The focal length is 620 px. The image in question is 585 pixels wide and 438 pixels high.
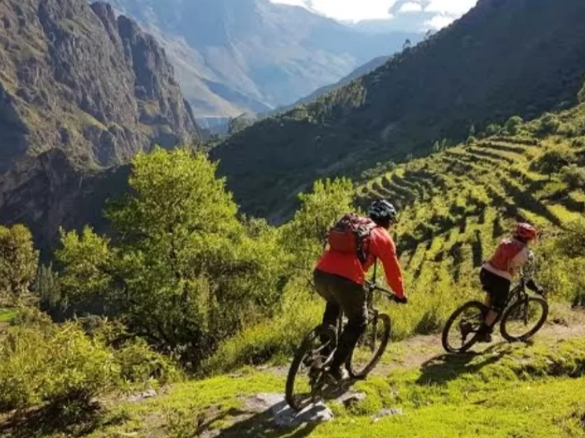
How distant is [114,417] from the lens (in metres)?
9.35

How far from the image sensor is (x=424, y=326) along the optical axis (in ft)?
44.6

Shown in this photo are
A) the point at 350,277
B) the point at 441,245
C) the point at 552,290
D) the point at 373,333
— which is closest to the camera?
the point at 350,277

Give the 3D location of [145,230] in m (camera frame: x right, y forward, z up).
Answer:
(-6.28, 26.82, -0.49)

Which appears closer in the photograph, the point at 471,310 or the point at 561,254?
the point at 471,310

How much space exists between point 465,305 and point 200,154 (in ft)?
65.4

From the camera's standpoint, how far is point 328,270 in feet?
29.8

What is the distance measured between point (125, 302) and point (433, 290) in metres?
14.4

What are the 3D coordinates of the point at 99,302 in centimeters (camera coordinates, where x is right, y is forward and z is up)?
(-896, 2932, -389)

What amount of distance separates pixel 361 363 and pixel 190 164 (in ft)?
59.7

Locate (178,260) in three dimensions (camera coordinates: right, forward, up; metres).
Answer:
(-4.62, 25.35, -1.70)

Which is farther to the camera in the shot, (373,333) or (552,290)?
(552,290)

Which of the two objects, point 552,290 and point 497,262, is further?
point 552,290

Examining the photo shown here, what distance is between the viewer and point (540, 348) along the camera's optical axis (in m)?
11.7

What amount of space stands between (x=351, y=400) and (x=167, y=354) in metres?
9.15

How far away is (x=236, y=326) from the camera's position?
1916 centimetres

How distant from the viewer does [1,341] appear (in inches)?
492

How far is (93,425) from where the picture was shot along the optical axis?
9155 millimetres

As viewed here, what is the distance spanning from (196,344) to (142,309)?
16.1ft

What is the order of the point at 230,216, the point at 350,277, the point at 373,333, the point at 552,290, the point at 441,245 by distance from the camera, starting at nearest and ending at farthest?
the point at 350,277 → the point at 373,333 → the point at 552,290 → the point at 230,216 → the point at 441,245

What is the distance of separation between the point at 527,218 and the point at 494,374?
63156mm

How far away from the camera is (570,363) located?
11170 millimetres

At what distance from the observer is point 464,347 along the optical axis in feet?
38.3
